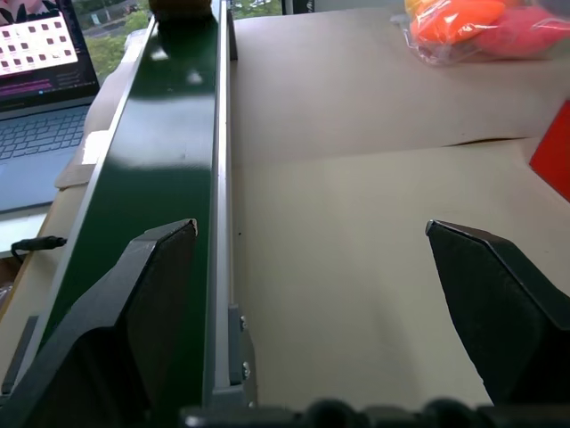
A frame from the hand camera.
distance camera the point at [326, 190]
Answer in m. 0.297 m
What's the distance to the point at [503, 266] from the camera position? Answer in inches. 2.8 in
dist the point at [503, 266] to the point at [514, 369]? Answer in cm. 2.0 cm
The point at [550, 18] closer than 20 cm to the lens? No
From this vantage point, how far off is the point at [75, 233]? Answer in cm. 19.2 cm
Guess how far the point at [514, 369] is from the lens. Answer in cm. 6.7 cm
